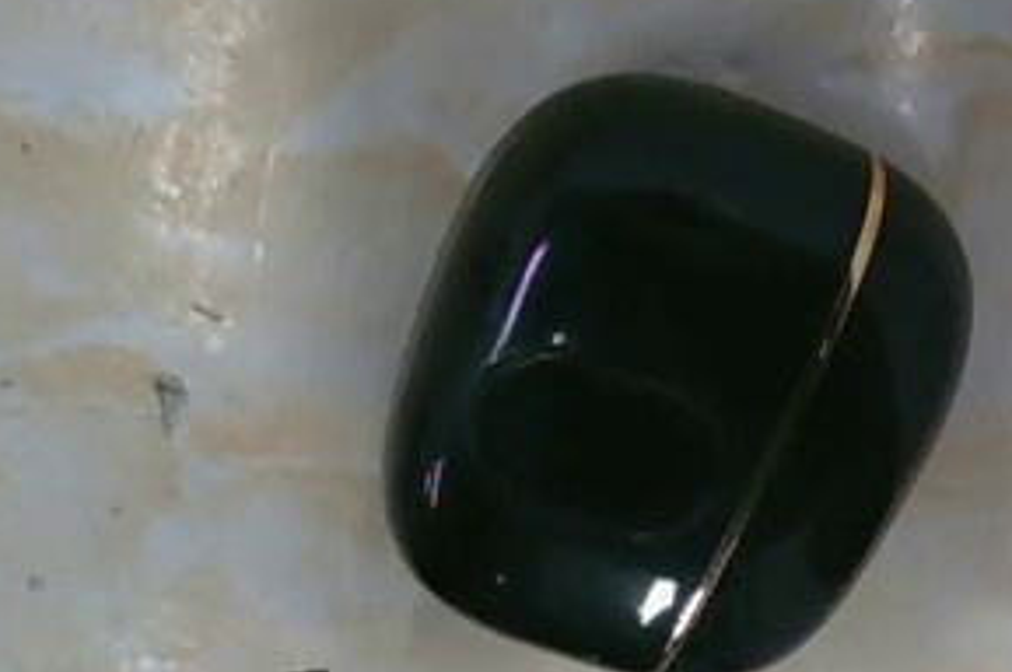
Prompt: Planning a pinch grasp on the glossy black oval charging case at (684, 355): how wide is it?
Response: The real-world width of the glossy black oval charging case at (684, 355) is close to 4.3 centimeters.

